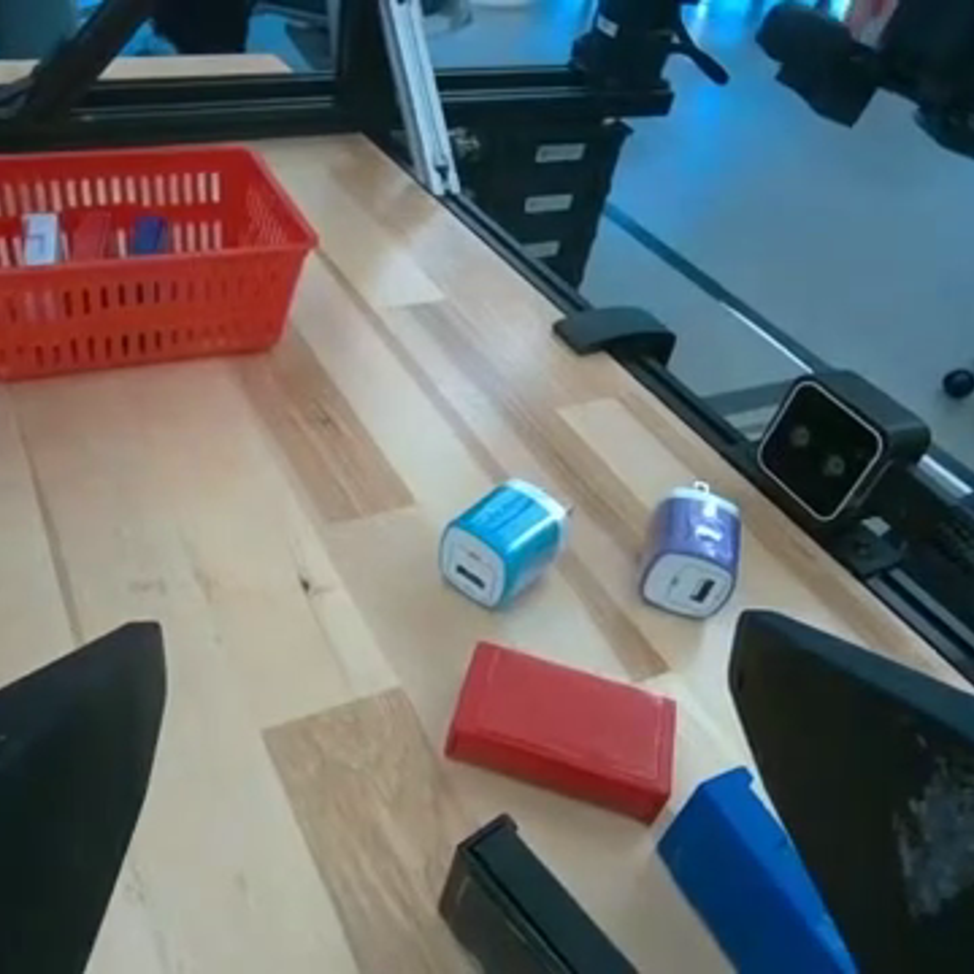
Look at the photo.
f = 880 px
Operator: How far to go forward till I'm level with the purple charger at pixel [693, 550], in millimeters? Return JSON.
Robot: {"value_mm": 172}
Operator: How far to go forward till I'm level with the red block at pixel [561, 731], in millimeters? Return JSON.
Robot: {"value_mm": 114}
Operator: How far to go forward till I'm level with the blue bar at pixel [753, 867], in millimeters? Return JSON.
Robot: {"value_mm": 69}
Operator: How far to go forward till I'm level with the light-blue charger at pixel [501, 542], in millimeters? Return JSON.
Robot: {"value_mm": 168}
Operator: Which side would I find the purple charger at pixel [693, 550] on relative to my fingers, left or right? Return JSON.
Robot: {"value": "right"}
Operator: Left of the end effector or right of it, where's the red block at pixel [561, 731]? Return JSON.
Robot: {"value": "right"}
